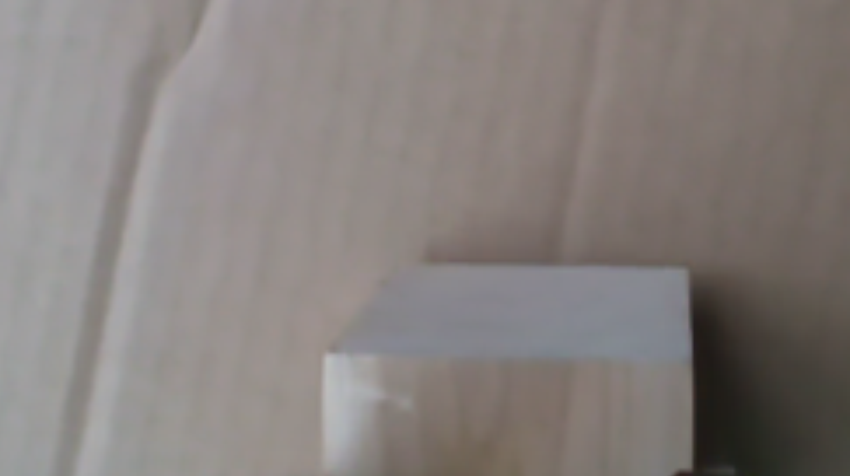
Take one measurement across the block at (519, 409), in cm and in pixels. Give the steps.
Real span ≈ 4.3 cm
Edges: (323, 409), (690, 409)
Span in the image = 690 − 323 = 367 px
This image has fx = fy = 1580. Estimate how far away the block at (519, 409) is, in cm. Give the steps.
Distance = focal length × real span ÷ span in the image = 1580 × 4.3 ÷ 367 = 18.5 cm
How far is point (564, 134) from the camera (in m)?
0.310
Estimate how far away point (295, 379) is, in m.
0.313
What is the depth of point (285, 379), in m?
0.313
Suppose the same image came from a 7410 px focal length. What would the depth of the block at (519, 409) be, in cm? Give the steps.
Distance = focal length × real span ÷ span in the image = 7410 × 4.3 ÷ 367 = 86.8 cm
